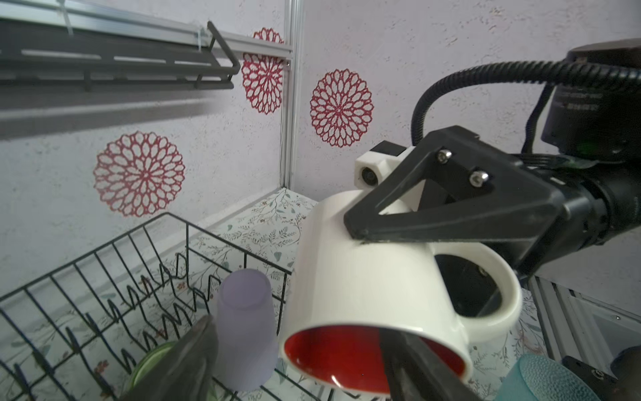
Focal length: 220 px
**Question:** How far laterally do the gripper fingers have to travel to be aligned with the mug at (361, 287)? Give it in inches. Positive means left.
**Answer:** -1.0

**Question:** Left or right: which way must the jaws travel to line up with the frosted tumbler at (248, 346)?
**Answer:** left

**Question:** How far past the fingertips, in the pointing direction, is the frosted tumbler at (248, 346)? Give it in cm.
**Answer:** 10.0

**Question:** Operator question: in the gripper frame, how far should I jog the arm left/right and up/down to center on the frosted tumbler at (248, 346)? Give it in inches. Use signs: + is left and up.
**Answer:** [2.3, -6.7]

